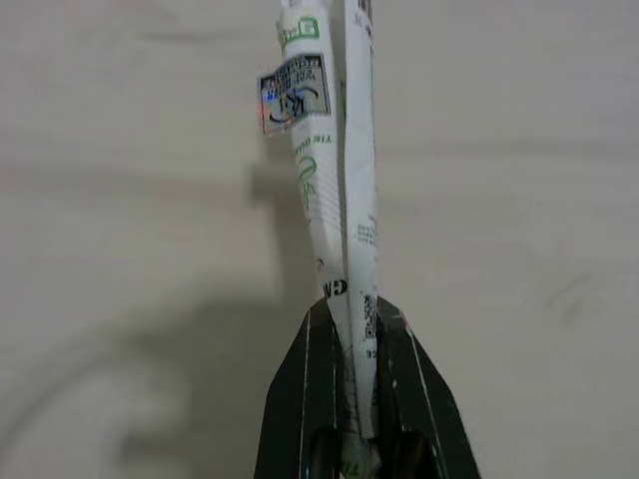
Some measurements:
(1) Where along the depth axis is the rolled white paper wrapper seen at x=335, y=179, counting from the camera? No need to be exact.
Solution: The distance from the camera to the rolled white paper wrapper seen at x=335, y=179 is 9 centimeters.
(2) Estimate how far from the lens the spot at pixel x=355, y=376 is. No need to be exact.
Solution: Measured from the camera, the spot at pixel x=355, y=376 is 8 centimeters away.
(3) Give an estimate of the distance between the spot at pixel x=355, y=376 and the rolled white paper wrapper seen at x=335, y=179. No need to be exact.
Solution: Straight-line distance, the spot at pixel x=355, y=376 to the rolled white paper wrapper seen at x=335, y=179: 4 centimeters.
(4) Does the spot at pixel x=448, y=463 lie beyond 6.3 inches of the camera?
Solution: nope
